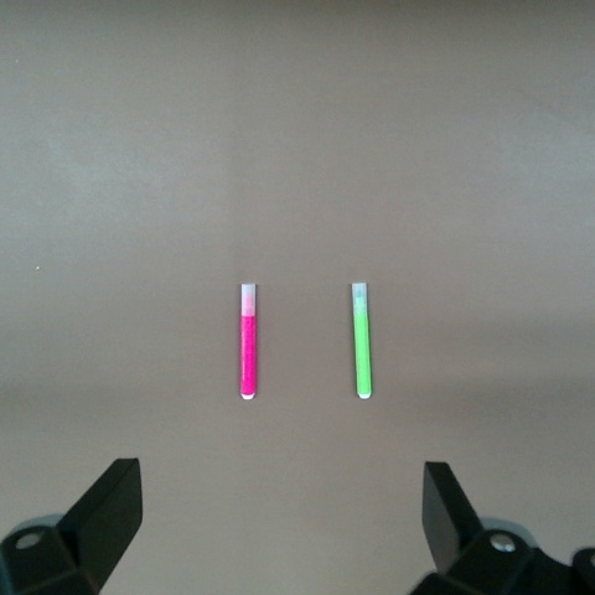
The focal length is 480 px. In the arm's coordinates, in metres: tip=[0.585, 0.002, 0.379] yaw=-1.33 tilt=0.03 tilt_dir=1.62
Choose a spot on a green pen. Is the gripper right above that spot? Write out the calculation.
Green pen: at (358, 288)
Spot straight below the gripper: (315, 314)
Offset right in the picture: about 0.049 m
Offset up in the picture: about 0.029 m
Picture right, in the arm's axes = (cos(yaw), sin(yaw)) = (cos(-1.33), sin(-1.33)) = (0.238, -0.971)
Picture up, in the arm's axes = (-sin(yaw), cos(yaw)) = (0.971, 0.238)
Move = offset right * picture right + offset up * picture up = 0.049 * (0.238, -0.971) + 0.029 * (0.971, 0.238) = (0.040, -0.041) m
New position = tip + move = (0.585, 0.002) + (0.040, -0.041) = (0.625, -0.039) m
Distance to move = sqrt(0.040^2 + (-0.041)^2) = 0.057 m
Lined up (within 0.02 m)? 0.057 >= 0.02, so no
